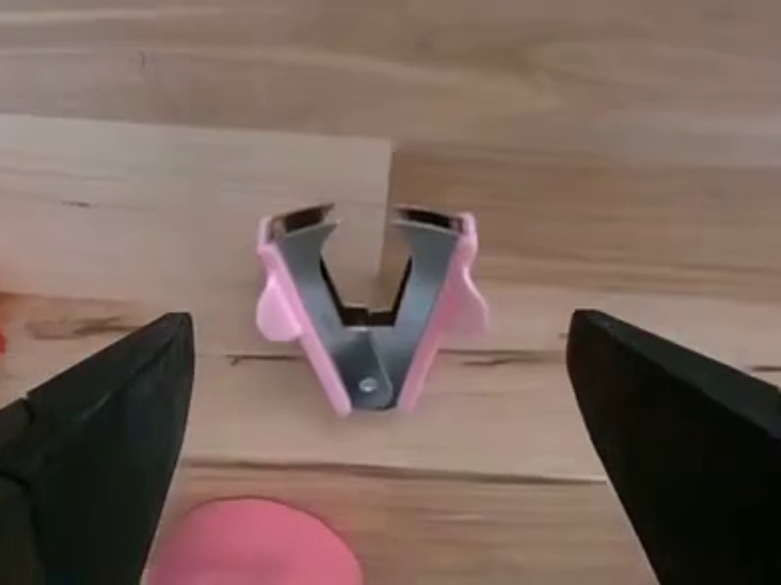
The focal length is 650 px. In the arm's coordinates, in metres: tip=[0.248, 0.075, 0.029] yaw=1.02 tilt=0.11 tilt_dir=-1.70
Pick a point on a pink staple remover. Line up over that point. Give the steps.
Pink staple remover: pixel (369, 347)
Where the gripper would land: (396, 256)
Gap right in the picture ≈ -0.005 m
Gap up in the picture ≈ -0.021 m
Picture right, in the arm's axes = (cos(yaw), sin(yaw)) = (cos(1.02), sin(1.02)) = (0.523, 0.852)
Picture up, in the arm's axes = (-sin(yaw), cos(yaw)) = (-0.852, 0.523)
Move = gap right × picture right + gap up × picture up = -0.005 × (0.523, 0.852) + (-0.021) × (-0.852, 0.523) = (0.015, -0.015) m
Target = tip + move = (0.248, 0.075) + (0.015, -0.015) = (0.263, 0.060) m
Length of the move = √(0.015² + (-0.015)²) = 0.021 m
Lined up to begin with (within 0.02 m)? 0.021 ≥ 0.02, so no
